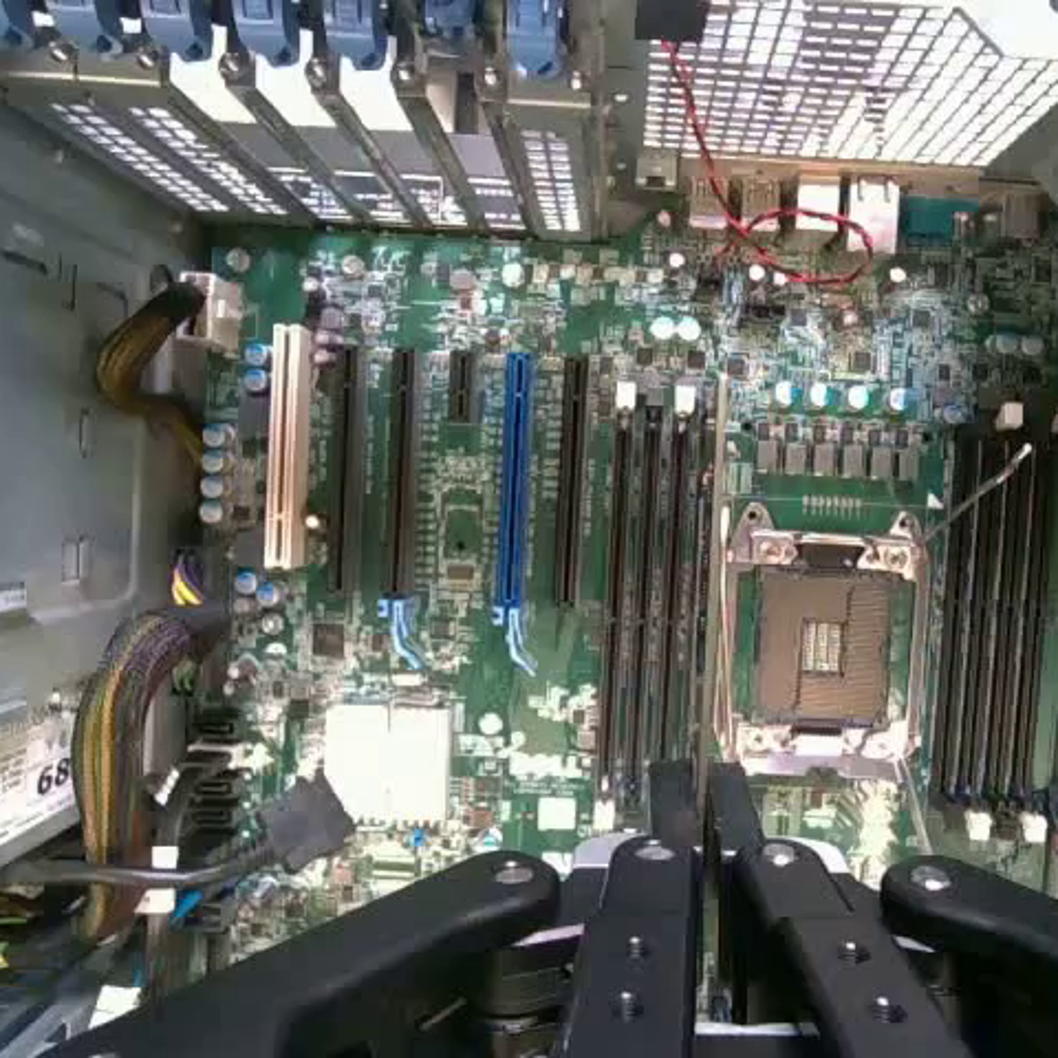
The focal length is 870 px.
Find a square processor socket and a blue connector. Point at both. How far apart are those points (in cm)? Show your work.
Square processor socket: at (818, 642), depth ≈ 31.9 cm
Blue connector: at (512, 483), depth ≈ 31.2 cm
Gap across the image ≈ 12.6 cm
Depth gap = 31.9 - 31.2 = 0.7 cm
Total distance = sqrt(gap across the image^2 + depth gap^2) = sqrt(12.6^2 + 0.7^2) = 12.6 cm
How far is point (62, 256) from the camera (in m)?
0.243
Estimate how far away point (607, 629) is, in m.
0.317
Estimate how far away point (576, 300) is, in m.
0.313
